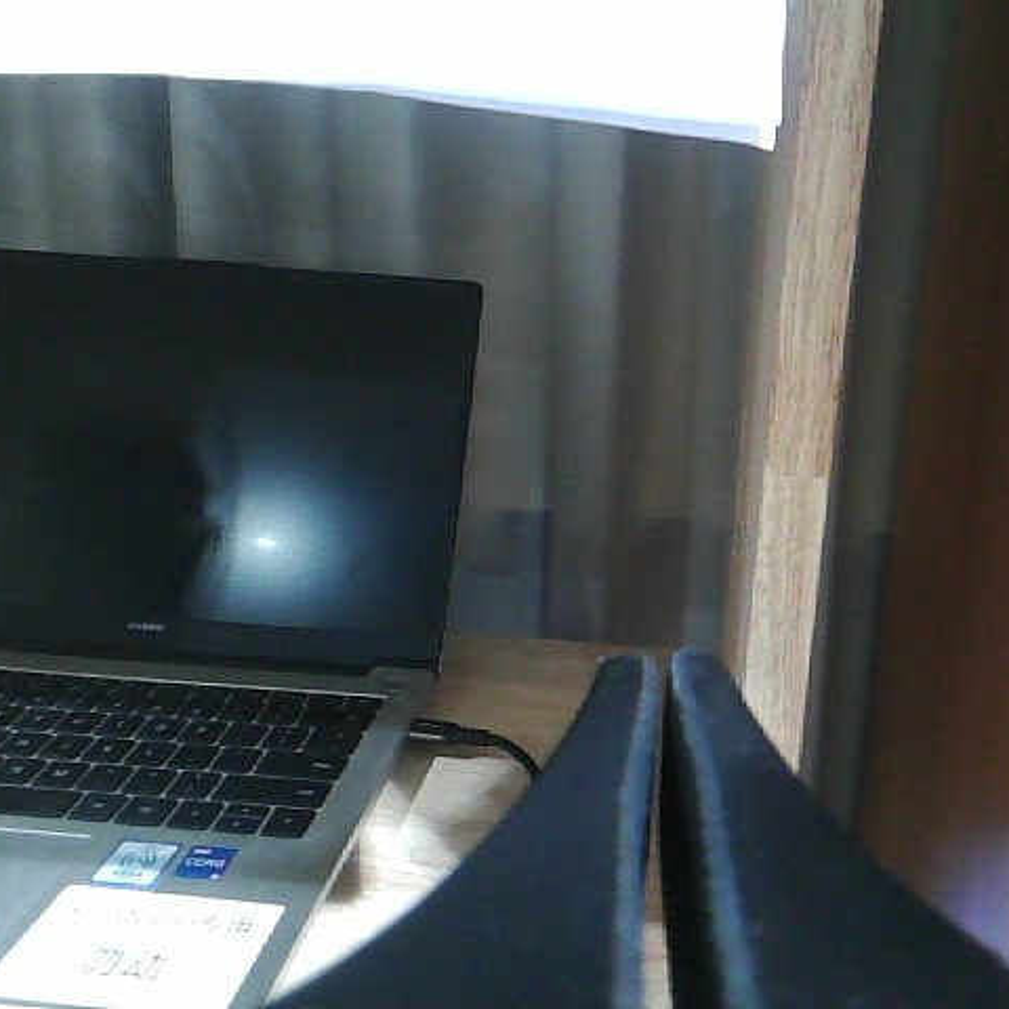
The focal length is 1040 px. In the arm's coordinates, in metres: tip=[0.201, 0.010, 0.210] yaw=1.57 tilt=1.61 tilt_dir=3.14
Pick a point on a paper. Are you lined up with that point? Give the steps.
Paper: at (108, 946)
Going straight down, the gripper lands: below the picture
Offset right in the picture ≈ -0.167 m
Offset up in the picture ≈ 0.176 m
Picture right, in the arm's axes = (cos(yaw), sin(yaw)) = (cos(1.57), sin(1.57)) = (0.001, 1.000)
Picture up, in the arm's axes = (-sin(yaw), cos(yaw)) = (-1.000, 0.001)
Move = offset right × picture right + offset up × picture up = -0.167 × (0.001, 1.000) + 0.176 × (-1.000, 0.001) = (-0.176, -0.167) m
Goal = tip + move = (0.201, 0.010) + (-0.176, -0.167) = (0.025, -0.157) m
Length of the move = √((-0.176)² + (-0.167)²) = 0.243 m
Lined up (within 0.02 m)? 0.243 ≥ 0.02, so no
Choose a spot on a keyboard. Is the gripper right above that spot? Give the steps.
Keyboard: at (85, 747)
Going straight down, the gripper lands: below the picture
Offset right in the picture ≈ -0.232 m
Offset up in the picture ≈ 0.291 m
Picture right, in the arm's axes = (cos(yaw), sin(yaw)) = (cos(1.57), sin(1.57)) = (0.001, 1.000)
Picture up, in the arm's axes = (-sin(yaw), cos(yaw)) = (-1.000, 0.001)
Move = offset right × picture right + offset up × picture up = -0.232 × (0.001, 1.000) + 0.291 × (-1.000, 0.001) = (-0.291, -0.232) m
Goal = tip + move = (0.201, 0.010) + (-0.291, -0.232) = (-0.090, -0.222) m
Length of the move = √((-0.291)² + (-0.232)²) = 0.372 m
Lined up (within 0.02 m)? 0.372 ≥ 0.02, so no
